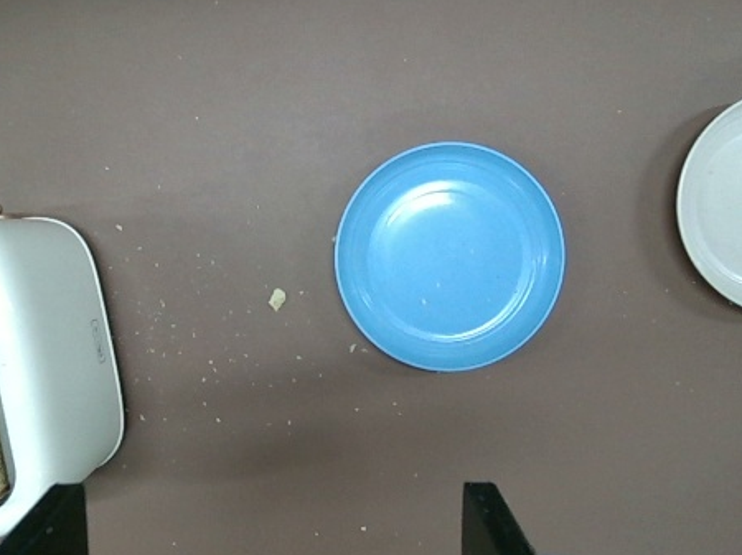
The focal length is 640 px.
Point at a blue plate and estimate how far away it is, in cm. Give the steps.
Location: (449, 252)
Edge pixels: (335, 256), (564, 256)
Size in pixels = 564 - 335 = 229 px
Real size ≈ 19.9 cm
Distance = focal length · real size / size in pixels = 640 · 19.9 / 229 = 55.6 cm
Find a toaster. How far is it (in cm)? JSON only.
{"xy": [2, 277], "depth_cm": 42.9}
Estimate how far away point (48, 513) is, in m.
0.132
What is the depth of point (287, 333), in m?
0.582
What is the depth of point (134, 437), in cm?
58.8
